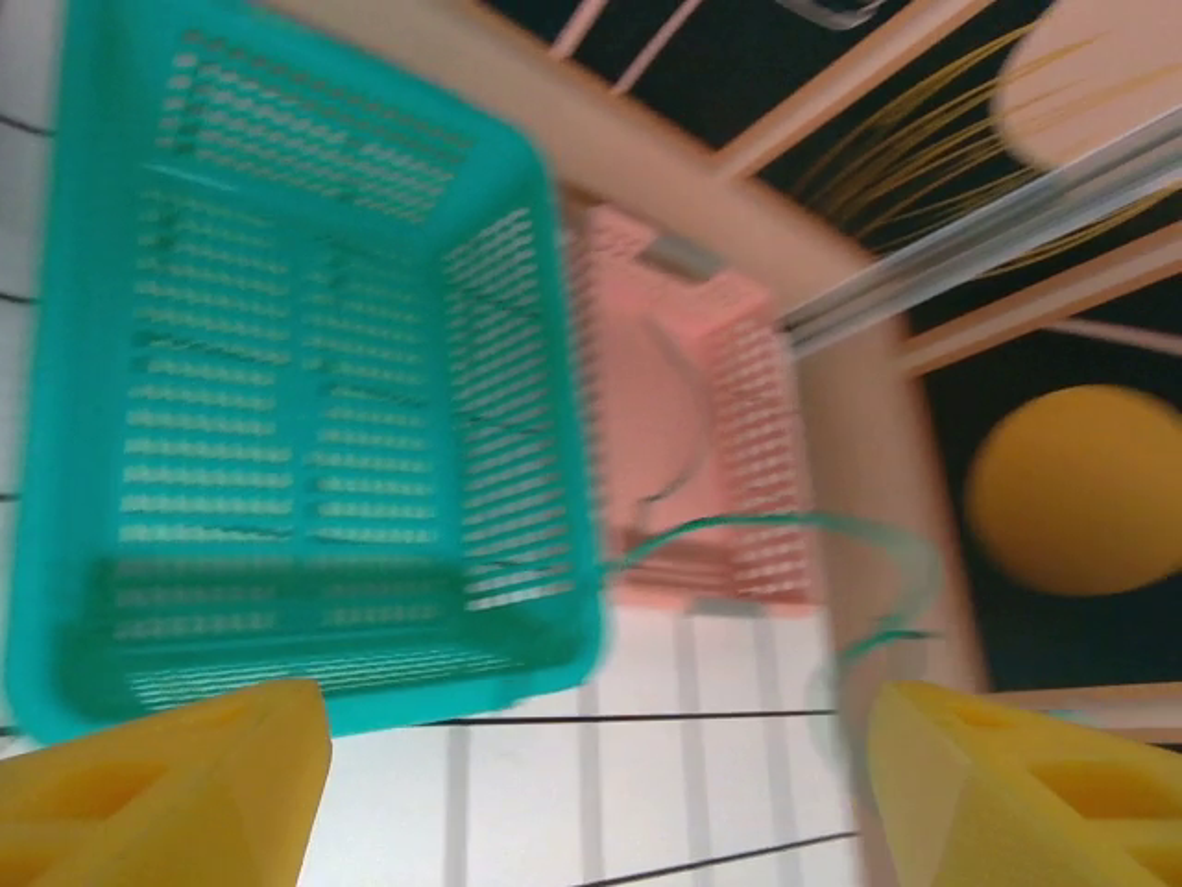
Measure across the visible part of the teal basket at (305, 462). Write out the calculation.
Real span ≈ 25.8 cm
Edge pixels: (36, 370), (573, 370)
Span in the image = 573 - 36 = 537 px
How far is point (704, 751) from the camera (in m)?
0.554
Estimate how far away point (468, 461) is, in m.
0.475
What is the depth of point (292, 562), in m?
0.400
